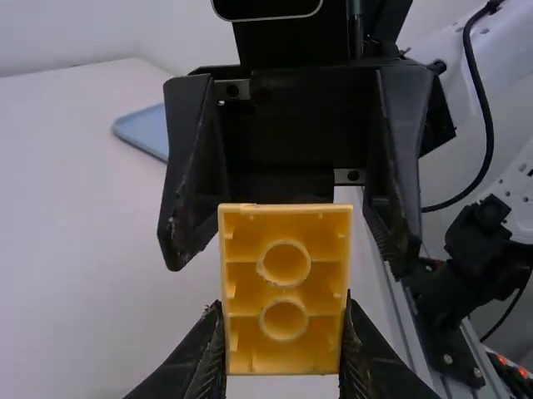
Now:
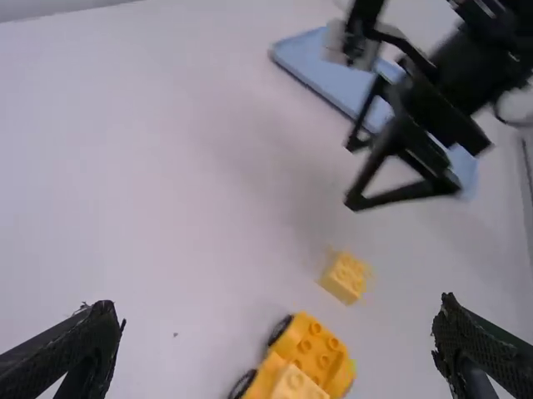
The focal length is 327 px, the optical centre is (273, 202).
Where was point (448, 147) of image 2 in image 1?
moved
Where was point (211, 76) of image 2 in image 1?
[38, 160]
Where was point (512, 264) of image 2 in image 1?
[363, 286]
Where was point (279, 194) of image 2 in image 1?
[122, 271]
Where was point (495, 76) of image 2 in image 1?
moved
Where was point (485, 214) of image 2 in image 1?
hidden
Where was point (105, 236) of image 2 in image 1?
out of view
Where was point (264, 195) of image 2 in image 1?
[104, 275]
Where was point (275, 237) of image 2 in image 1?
[118, 318]
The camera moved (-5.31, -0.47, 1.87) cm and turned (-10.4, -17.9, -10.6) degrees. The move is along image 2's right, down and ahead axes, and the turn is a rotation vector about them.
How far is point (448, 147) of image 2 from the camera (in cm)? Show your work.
Same point in image 1: it moved, so can't triangulate
Depth ~ 21.5 cm
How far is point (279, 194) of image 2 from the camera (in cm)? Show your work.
Same point in image 1: (122, 271)
Lens distortion: small
With the camera's turn undone = (122, 271) rotated by (10.4, 17.9, 10.6) degrees = (231, 190)
Shift in x = 231 - 279 = -48 px
Pixels from centre = 231 - 273 = -42 px
Depth = (focal length * move right - pixels from centre * move ahead) / shift = (327 * (-5.31) - (-42) * 1.87) / (-48) = (-1736.37 - (-78.54)) / (-48) = -1657.83 / (-48) = 34.5 cm
